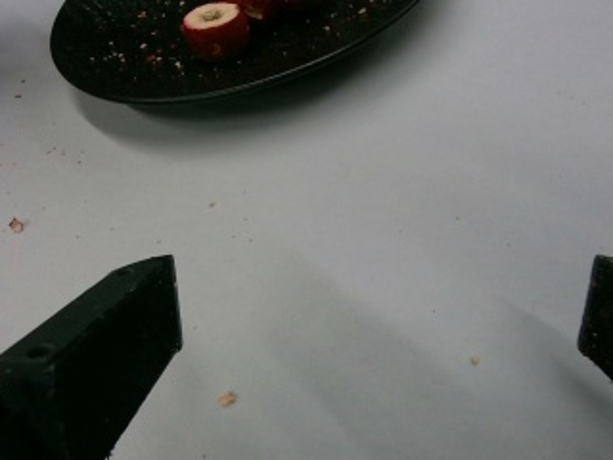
Point <131, 29> or point <336, 190>, farther from camera? Point <131, 29>.
For this image, determine the depth of point <282, 271>. I need it in cm. Roughly 13.8cm.
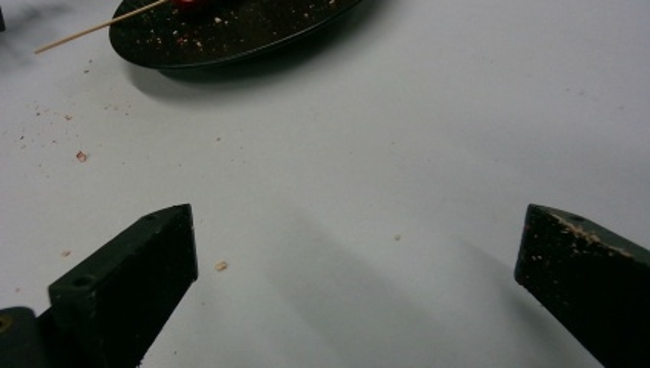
Point <128, 112> or point <552, 186>, farther from camera? Point <128, 112>.
For this image, determine the depth of point <287, 335>. I need it in cm. Roughly 11.1cm.
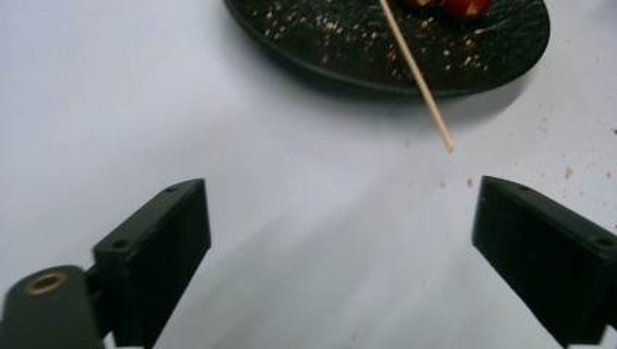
Point <35, 86> or point <480, 13>, farther from camera? Point <480, 13>.
For this image, determine the depth of point <521, 140>. I need it in cm. Roughly 17.0cm.
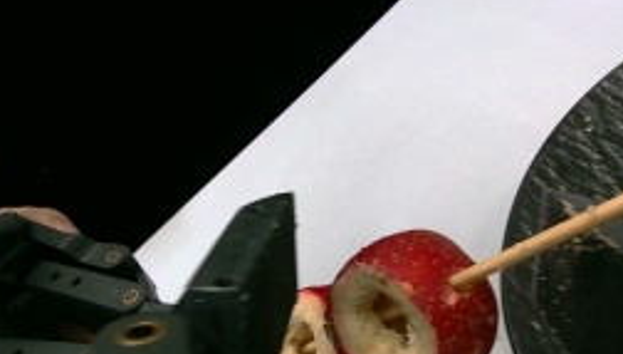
Point <285, 209> or point <493, 100>, farther from camera? Point <493, 100>.
For this image, determine the depth of point <273, 142>. I need it in cm. Roughly 47.3cm.
